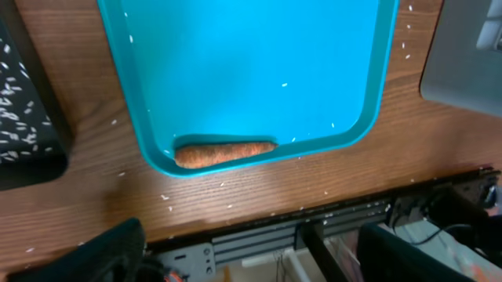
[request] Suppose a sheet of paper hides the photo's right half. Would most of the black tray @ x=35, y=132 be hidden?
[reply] no
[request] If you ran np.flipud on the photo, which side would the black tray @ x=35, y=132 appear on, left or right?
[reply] left
